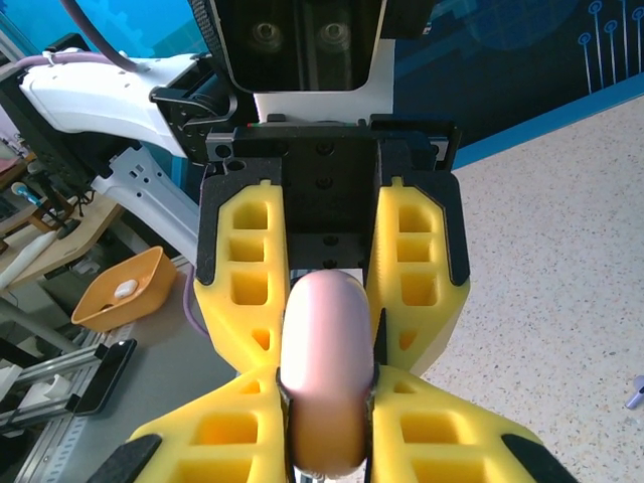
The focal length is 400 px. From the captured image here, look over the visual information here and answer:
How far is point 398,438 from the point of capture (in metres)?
0.061

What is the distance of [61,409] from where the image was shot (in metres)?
0.734

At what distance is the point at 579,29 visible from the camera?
2.002 feet

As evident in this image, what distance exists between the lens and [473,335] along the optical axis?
0.458m

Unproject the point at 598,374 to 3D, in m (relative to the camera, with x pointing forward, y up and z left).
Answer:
(0.367, -0.122, -0.259)

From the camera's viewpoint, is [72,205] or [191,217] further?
[72,205]

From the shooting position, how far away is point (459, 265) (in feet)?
0.375

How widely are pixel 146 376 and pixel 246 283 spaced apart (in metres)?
0.707

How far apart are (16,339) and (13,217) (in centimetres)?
143.9

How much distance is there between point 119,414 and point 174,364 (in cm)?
12.2

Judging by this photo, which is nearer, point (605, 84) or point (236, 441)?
point (236, 441)

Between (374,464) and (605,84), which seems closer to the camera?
(374,464)

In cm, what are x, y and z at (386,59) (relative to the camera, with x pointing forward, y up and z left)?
(13.6, 6.4, -2.2)

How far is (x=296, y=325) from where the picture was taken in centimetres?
8.2

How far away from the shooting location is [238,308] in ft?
0.354

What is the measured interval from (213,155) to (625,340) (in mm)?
422

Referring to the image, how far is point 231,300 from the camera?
109 millimetres
